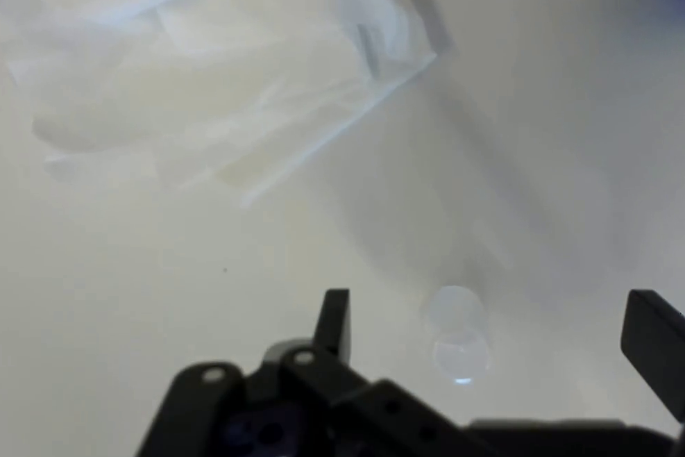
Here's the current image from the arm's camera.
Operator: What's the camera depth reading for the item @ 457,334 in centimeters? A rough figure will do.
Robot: approx. 20 cm
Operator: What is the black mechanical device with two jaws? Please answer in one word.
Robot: Gripper
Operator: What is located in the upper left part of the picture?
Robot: It is a crumpled, whitish, sheet-like item that resembles thin plastic or paper.
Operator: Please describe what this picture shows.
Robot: The picture shows a pale surface viewed from above, with crumpled whitish sheet-like material, a small translucent rounded object, and dark mechanical parts in the foreground.
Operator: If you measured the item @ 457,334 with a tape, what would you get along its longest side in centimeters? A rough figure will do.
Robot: approx. 4 cm
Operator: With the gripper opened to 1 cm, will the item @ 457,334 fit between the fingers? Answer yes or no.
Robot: no
